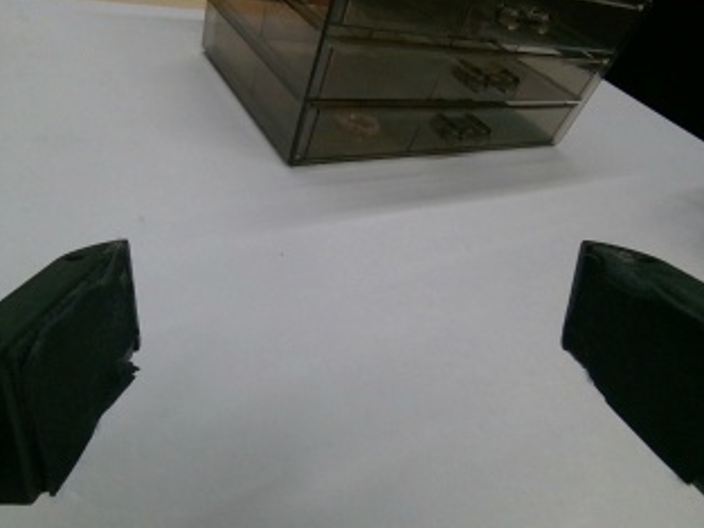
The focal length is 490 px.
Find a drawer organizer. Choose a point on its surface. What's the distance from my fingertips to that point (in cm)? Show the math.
Where the fingertips would meet: at (361, 291), depth ≈ 11.4 cm
Drawer organizer: at (414, 68), depth ≈ 24.6 cm
Forward = object depth − fingertip depth = 24.6 − 11.4 = 13.2 cm
Right of the fingertips ≈ 3.9 cm
Down from the fingertips ≈ -10.4 cm
Total distance = √(forward² + right² + down²) = √(13.2² + 3.9² + (-10.4)²) = 17.3 cm
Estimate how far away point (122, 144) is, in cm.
22.7
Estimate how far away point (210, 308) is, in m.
0.174
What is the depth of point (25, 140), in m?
0.210
